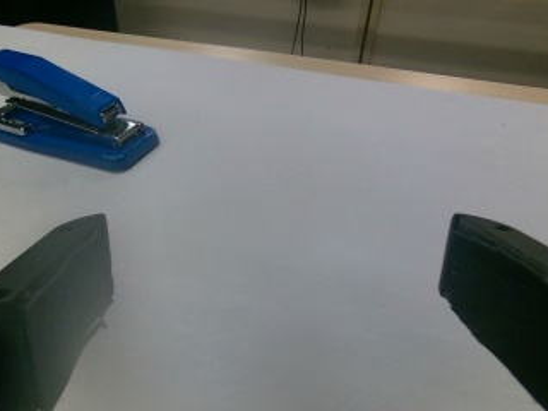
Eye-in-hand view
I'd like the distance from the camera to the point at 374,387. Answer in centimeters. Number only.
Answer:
14.4
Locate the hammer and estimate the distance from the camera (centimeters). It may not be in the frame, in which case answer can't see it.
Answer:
can't see it
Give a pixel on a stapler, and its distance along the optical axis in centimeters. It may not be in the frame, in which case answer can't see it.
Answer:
62,112, 25.0cm
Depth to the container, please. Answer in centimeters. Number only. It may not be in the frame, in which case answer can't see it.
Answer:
can't see it
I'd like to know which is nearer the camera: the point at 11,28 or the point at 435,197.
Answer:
point at 435,197
